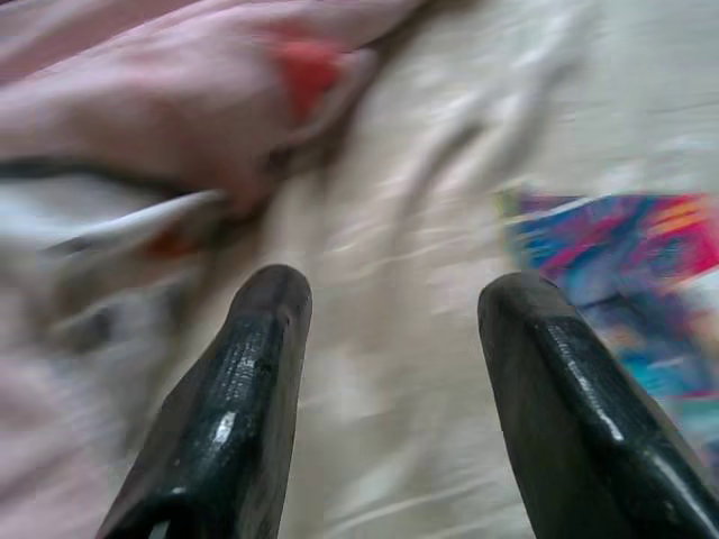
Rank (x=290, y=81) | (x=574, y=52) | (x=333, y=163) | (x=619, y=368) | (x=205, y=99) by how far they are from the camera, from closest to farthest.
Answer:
(x=619, y=368) < (x=205, y=99) < (x=290, y=81) < (x=333, y=163) < (x=574, y=52)

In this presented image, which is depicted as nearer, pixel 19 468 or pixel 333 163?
pixel 19 468

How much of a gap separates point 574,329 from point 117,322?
19.2 cm

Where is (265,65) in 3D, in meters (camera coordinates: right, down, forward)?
(-0.054, -0.114, 0.253)

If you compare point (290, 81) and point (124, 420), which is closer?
point (124, 420)

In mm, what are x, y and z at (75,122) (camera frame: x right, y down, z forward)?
(-132, -67, 207)

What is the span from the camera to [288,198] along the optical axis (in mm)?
272

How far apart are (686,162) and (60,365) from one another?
420 mm

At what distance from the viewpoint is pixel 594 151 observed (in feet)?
1.11

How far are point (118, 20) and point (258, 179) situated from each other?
12.7 cm

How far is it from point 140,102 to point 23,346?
0.392ft

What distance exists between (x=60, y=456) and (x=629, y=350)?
0.27 m

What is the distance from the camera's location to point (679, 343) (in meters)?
0.25

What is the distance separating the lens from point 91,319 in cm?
19.4

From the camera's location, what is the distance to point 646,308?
0.857 ft

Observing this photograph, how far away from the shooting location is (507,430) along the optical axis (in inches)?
3.42

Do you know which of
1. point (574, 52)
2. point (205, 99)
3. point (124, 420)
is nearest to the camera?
point (124, 420)

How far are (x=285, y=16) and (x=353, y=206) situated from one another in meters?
0.13

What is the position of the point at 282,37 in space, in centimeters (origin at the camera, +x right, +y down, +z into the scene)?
(-4.8, -14.0, 27.2)

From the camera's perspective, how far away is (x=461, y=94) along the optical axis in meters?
0.35

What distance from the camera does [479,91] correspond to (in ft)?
1.17

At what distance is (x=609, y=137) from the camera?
0.35 meters

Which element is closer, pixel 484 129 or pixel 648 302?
pixel 648 302
